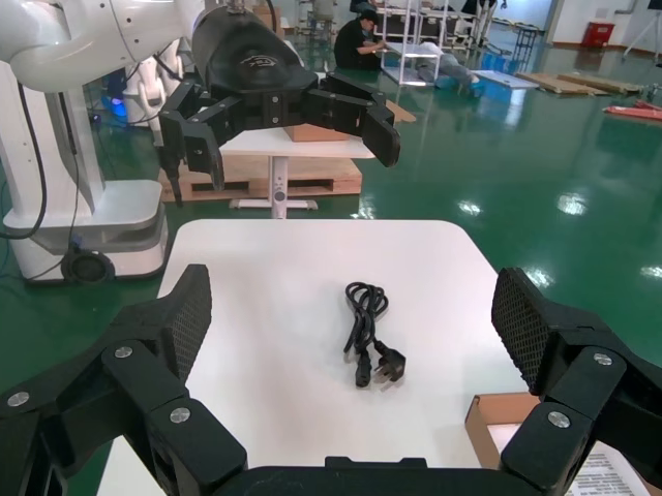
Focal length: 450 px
In this image, the depth of the surface at (25,359) is roughly one hundred forty-one centimetres.
Looking through the camera, the surface at (634,140) is about three hundred thirty-two centimetres away.
The estimated distance from the surface at (634,140) to the surface at (92,215) is three hundred sixty centimetres.
The camera sees the surface at (506,391) at a depth of fifty-six centimetres.
The 3D distance between the surface at (25,359) and the surface at (506,391) comes to one hundred forty-seven centimetres.
Along the camera's viewing axis, the surface at (510,163) is two hundred ninety-five centimetres out.
